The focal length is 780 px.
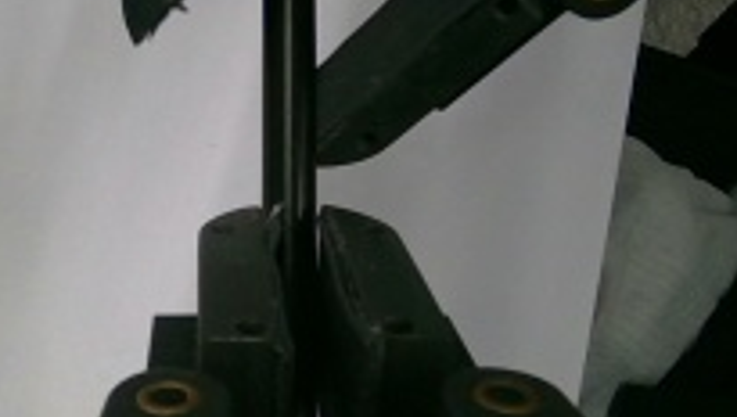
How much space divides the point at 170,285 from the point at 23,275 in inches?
1.46

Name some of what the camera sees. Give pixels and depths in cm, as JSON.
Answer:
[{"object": "thin black rod", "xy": [285, 70], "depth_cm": 9.3}]

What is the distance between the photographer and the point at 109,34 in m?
0.20

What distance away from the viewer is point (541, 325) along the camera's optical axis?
0.22 m

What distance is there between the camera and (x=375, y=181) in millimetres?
214

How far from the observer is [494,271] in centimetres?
21.8

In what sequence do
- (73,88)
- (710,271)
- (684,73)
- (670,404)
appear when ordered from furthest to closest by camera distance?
1. (684,73)
2. (710,271)
3. (670,404)
4. (73,88)

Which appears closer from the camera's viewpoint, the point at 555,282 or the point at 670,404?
the point at 555,282

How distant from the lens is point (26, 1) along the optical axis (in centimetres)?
19.8

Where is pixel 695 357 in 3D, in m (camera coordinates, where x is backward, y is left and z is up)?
(-0.366, -0.137, -0.064)

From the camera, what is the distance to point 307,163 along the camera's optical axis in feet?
0.31

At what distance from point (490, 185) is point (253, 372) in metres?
0.16

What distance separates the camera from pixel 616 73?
0.24m

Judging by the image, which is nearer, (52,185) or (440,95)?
(440,95)

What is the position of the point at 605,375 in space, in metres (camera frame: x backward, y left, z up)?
(-0.353, -0.097, -0.071)

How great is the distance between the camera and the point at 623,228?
1.190 feet

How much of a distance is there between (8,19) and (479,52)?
0.14 m

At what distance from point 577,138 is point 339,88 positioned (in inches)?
4.83
